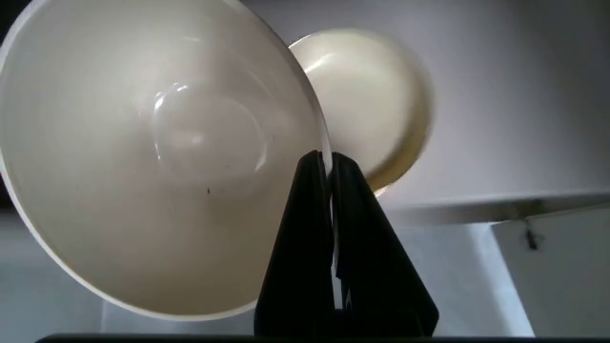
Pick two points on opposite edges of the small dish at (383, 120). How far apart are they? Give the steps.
Physical span ~ 13.7 cm
Edges: (344, 28), (406, 171)
Span in the image = sqrt((406 - 344)**2 + (171 - 28)**2) = 156 px
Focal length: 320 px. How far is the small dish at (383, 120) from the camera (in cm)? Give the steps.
Depth = focal length * physical span / span in the image = 320 * 13.7 / 156 = 28.1 cm
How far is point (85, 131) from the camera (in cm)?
15.8
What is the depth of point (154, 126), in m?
0.181
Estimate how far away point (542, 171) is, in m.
0.223
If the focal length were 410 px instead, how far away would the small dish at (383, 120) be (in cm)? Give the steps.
Depth = focal length * physical span / span in the image = 410 * 13.7 / 156 = 36.0 cm
